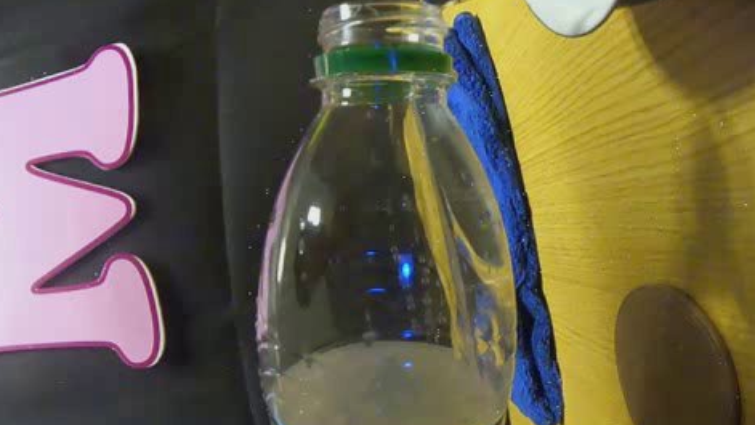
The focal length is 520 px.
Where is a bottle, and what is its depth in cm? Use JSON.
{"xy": [385, 326], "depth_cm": 9.6}
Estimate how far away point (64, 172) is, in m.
0.464
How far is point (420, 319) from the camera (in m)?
0.096
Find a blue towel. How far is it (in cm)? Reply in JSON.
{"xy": [478, 93], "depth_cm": 33.5}
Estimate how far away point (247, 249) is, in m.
0.496
